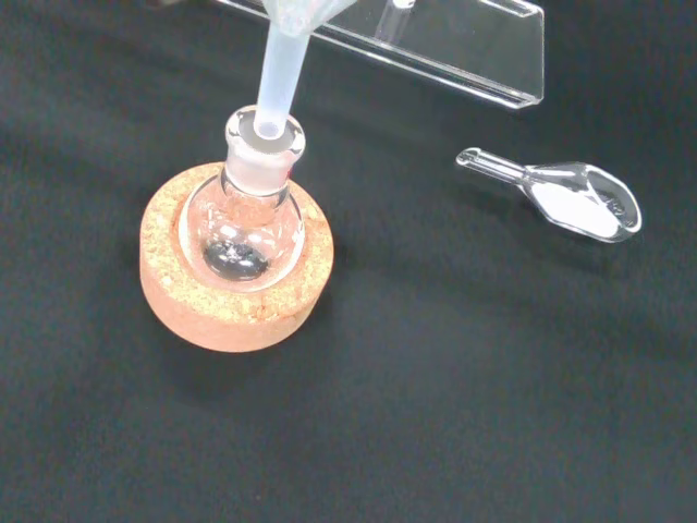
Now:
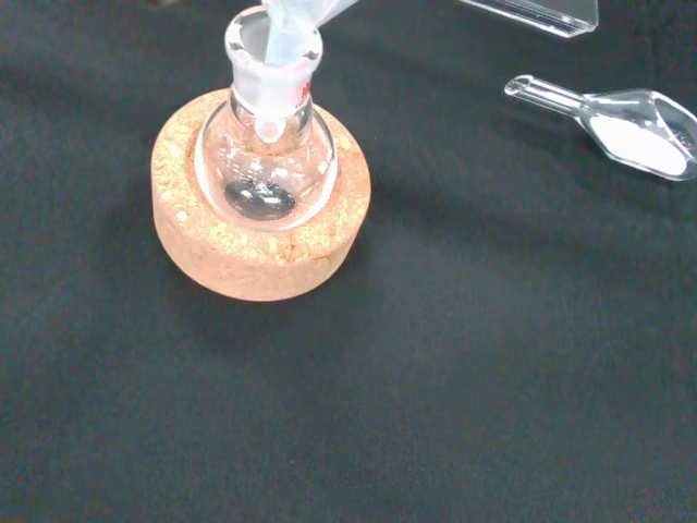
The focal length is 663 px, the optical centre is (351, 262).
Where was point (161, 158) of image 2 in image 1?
[149, 228]
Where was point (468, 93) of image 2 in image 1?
[425, 160]
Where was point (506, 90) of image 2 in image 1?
[458, 161]
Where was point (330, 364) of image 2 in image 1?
[294, 409]
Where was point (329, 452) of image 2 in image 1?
[291, 489]
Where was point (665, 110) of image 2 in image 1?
[599, 180]
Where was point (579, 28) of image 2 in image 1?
[527, 101]
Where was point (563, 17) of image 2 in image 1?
[512, 91]
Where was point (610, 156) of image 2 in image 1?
[549, 219]
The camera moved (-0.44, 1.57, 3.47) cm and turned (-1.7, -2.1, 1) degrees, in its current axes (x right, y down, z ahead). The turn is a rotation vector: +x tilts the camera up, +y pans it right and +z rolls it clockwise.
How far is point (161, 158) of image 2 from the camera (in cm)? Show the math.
Same point in image 1: (149, 228)
Lens distortion: small
Corrected for the turn = (149, 228) rotated by (1.7, 2.1, -1) degrees = (174, 212)
Parallax in y = 212 - 158 = 54 px
Pixels from centre = 212 - 262 = -50 px
Depth = (focal length · move down - pixels from centre · move ahead) / parallax = (663 · 1.57 - (-50) · 3.47) / 54 = (1040.91 - (-173.5)) / 54 = 1214.41 / 54 = 22.5 cm
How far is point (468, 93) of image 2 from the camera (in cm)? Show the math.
Same point in image 1: (425, 160)
Lens distortion: small
Corrected for the turn = (425, 160) rotated by (1.7, 2.1, -1) degrees = (448, 138)
Parallax in y = 138 - 93 = 45 px
Pixels from centre = 138 - 262 = -124 px
Depth = (focal length · move down - pixels from centre · move ahead) / parallax = (663 · 1.57 - (-124) · 3.47) / 45 = (1040.91 - (-430.28)) / 45 = 1471.19 / 45 = 32.7 cm
